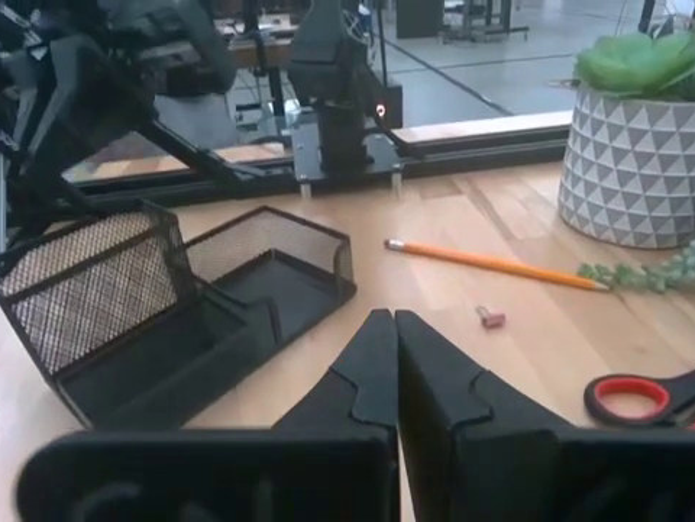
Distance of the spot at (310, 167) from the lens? Maybe 21.7in.
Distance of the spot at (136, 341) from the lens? Maybe 12.8in.
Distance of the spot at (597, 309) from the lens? Maybe 13.6in.
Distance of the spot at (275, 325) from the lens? Maybe 12.7in.
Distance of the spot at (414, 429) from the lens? Maybe 3.2in.
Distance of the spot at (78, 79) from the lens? Maybe 9.9in.
